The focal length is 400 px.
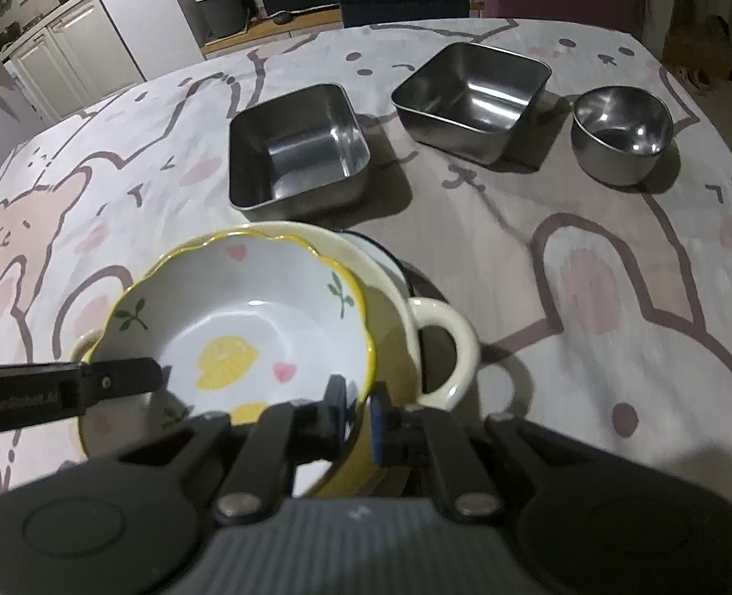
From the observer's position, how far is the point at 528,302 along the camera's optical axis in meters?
0.240

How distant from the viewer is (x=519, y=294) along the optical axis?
0.798 ft

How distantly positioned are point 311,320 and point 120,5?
2.383m

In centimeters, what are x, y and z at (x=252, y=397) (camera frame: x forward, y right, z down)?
(17.4, -5.2, 4.6)

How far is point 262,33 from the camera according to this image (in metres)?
1.729

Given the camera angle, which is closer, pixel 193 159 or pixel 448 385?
pixel 448 385

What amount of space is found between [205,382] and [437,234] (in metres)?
0.182

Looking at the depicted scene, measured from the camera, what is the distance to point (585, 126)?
0.288 m

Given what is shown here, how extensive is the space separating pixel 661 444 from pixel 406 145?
0.299 m

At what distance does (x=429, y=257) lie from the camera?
269 mm

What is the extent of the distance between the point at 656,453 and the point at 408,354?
0.568 ft

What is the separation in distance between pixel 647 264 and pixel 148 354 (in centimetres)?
32.3

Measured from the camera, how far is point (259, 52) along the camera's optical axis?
1.577 ft

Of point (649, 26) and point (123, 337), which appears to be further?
point (649, 26)

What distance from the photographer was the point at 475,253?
0.866 feet

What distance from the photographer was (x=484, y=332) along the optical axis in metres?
0.236

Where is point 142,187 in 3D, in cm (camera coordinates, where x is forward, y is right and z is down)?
(37.3, -24.0, -11.9)

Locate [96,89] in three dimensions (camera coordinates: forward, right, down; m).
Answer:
(1.909, -1.744, -1.356)

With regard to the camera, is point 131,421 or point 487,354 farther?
point 487,354

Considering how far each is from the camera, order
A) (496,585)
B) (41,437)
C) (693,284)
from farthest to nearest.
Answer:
(41,437), (693,284), (496,585)

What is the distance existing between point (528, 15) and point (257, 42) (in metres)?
1.377

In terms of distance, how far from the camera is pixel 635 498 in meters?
0.050

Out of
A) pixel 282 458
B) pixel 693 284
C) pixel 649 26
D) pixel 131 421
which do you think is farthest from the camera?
pixel 649 26
